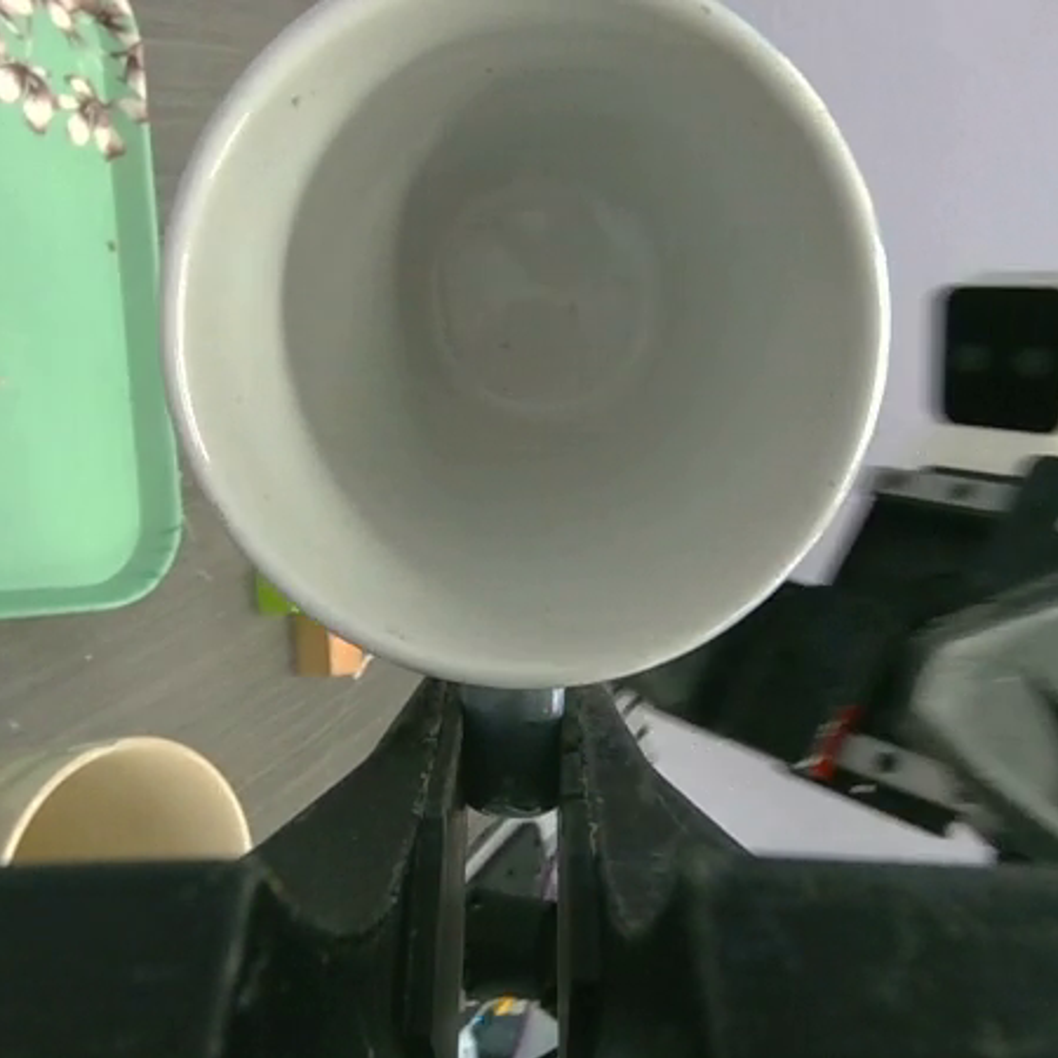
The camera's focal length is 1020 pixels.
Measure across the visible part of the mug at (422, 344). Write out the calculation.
Physical size ≈ 6.9 cm
Endpoints: (165, 344), (885, 344)
Size in pixels = 885 - 165 = 720 px
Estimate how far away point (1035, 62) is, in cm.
61.2
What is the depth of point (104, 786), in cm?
33.9
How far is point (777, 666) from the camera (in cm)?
27.0
